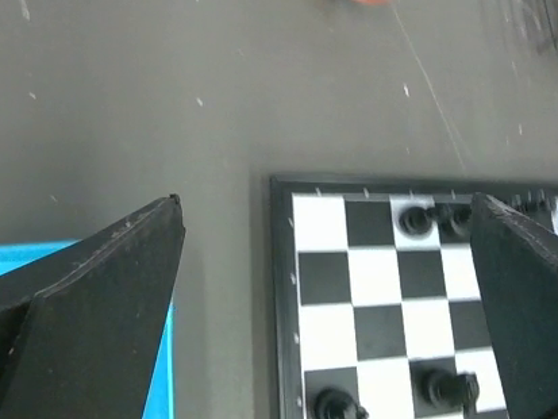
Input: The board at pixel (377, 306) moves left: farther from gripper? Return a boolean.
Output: False
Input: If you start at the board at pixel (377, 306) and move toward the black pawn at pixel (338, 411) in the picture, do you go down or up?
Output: Down
